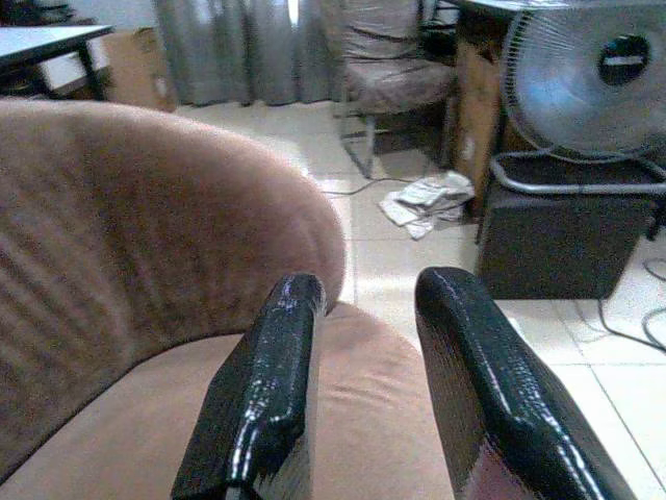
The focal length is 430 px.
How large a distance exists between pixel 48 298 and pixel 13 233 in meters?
0.080

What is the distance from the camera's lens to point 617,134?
0.938m

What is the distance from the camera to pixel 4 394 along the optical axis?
0.446 m

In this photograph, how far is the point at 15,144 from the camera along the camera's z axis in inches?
18.33

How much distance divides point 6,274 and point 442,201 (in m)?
1.199

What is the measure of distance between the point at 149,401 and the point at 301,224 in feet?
0.938

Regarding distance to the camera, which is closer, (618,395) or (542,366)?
(542,366)

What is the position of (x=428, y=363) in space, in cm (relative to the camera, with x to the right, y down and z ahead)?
(2.0, 2.5, 9.3)

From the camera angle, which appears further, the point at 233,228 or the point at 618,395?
the point at 618,395

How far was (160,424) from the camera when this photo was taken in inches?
19.07

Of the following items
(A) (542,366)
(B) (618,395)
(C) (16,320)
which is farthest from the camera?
(B) (618,395)

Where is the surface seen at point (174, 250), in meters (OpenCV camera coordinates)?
(-0.205, -0.001, 0.529)

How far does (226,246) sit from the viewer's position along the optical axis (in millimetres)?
536

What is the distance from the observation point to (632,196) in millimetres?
962

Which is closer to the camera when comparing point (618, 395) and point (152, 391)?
point (152, 391)

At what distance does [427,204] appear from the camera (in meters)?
1.391

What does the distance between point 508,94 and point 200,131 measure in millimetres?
728

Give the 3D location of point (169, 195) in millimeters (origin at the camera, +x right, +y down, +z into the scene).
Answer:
(-205, -68, 513)

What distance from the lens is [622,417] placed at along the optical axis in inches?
34.38

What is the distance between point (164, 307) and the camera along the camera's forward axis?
0.556 m

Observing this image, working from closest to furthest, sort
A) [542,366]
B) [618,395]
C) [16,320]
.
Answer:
[542,366], [16,320], [618,395]

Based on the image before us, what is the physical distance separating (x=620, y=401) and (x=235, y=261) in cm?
86.9

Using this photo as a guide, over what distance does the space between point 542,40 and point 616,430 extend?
32.03 inches
